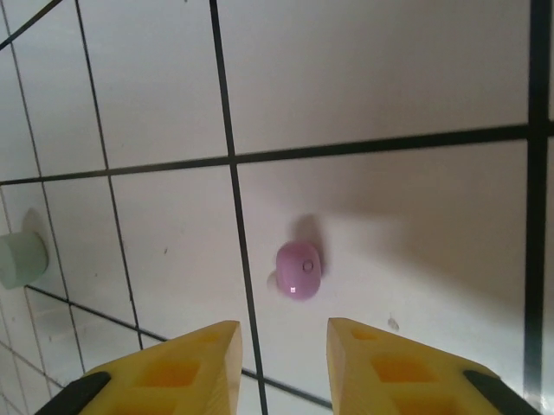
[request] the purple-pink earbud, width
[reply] 1.6 cm
